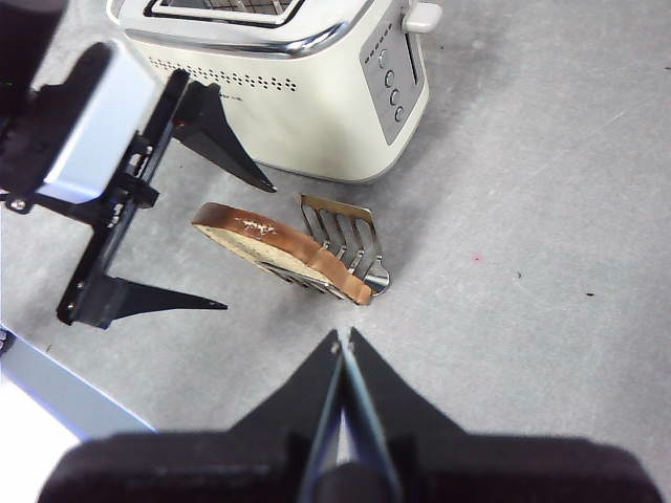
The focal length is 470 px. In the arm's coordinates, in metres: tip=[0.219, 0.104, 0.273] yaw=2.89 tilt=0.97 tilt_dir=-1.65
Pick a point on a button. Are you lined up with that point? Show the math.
Button: at (421, 16)
Going straight down, the gripper lands at: (432, 487)
Gap right in the picture: about 0.034 m, after correcting for the viewing angle (in raw pixels, the point is left of the landing spot)
Gap up in the picture: about 0.313 m
Picture right, in the arm's axes = (cos(yaw), sin(yaw)) = (cos(2.89), sin(2.89)) = (-0.969, 0.249)
Picture up, in the arm's axes = (-sin(yaw), cos(yaw)) = (-0.249, -0.969)
Move = gap right * picture right + gap up * picture up = 0.034 * (-0.969, 0.249) + 0.313 * (-0.249, -0.969) = (-0.111, -0.295) m
Goal = tip + move = (0.219, 0.104) + (-0.111, -0.295) = (0.108, -0.191) m
Length of the move = sqrt((-0.111)^2 + (-0.295)^2) = 0.315 m
Lined up (within 0.02 m)? 0.315 >= 0.02, so no
